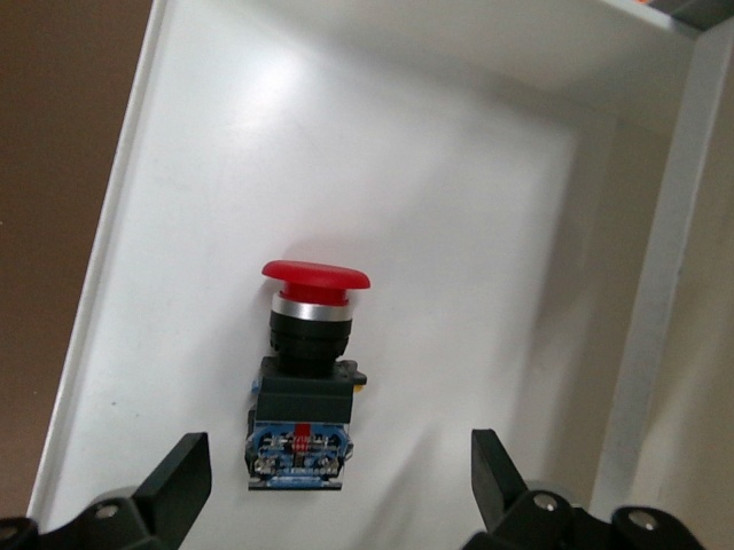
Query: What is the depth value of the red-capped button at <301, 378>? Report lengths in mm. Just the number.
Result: 149
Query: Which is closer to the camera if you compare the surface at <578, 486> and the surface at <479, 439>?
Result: surface at <479, 439>
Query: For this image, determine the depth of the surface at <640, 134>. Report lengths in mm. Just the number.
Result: 209
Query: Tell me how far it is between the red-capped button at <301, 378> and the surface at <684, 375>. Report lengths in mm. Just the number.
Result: 118
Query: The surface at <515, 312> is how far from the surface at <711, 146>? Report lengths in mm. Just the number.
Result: 95
